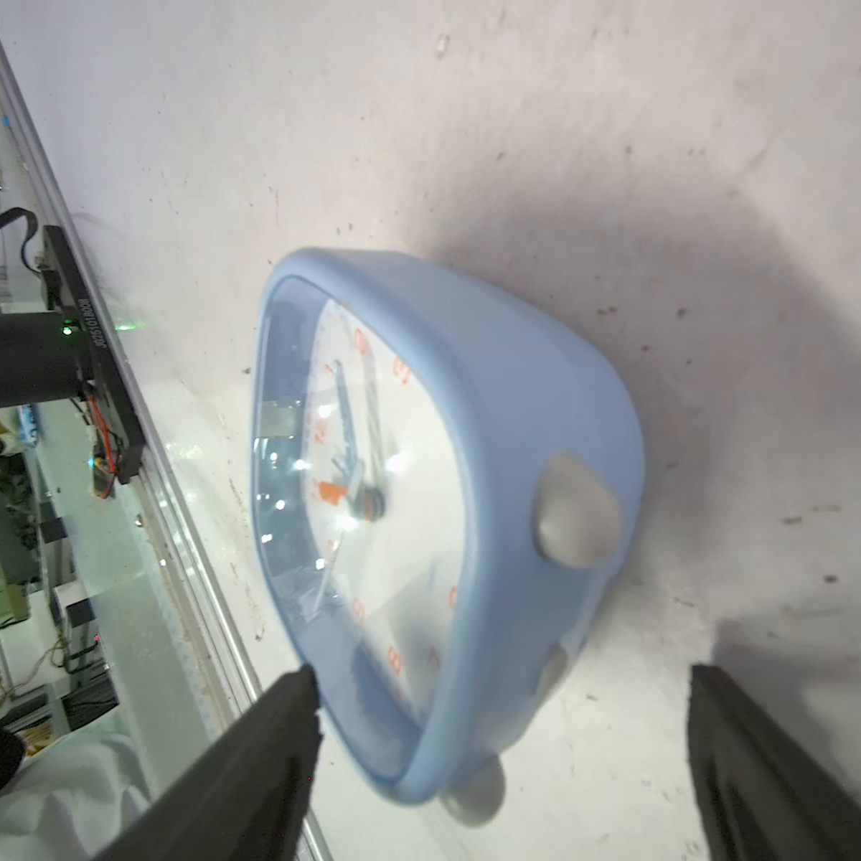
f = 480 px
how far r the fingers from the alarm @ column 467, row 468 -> roughly 5.4 cm
